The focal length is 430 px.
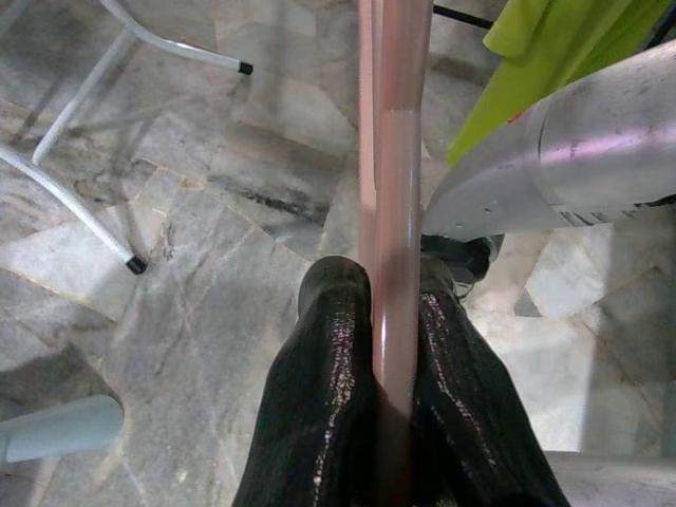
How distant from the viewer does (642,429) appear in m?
0.797

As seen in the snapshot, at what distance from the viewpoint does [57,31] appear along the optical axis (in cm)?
96.3

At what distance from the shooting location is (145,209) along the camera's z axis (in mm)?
851

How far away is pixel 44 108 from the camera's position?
904mm

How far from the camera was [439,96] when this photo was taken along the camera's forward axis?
39.21 inches

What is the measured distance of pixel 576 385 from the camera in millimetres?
805

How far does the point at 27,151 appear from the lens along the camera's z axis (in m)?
0.872

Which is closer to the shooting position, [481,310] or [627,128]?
[627,128]

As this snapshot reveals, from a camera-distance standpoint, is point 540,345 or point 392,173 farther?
point 540,345

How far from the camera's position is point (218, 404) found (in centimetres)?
73.9

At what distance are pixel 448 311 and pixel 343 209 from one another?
81.4 cm

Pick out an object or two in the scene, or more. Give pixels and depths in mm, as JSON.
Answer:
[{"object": "pink bar", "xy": [392, 201], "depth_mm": 66}]

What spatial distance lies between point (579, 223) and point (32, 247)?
91.7 centimetres

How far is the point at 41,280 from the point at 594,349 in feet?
3.463

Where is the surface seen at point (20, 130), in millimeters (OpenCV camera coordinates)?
(-666, -255, 886)

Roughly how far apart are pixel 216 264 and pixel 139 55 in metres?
0.533

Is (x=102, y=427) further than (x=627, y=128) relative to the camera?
Yes

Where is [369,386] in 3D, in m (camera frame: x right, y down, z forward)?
(0.004, 0.019, 0.061)
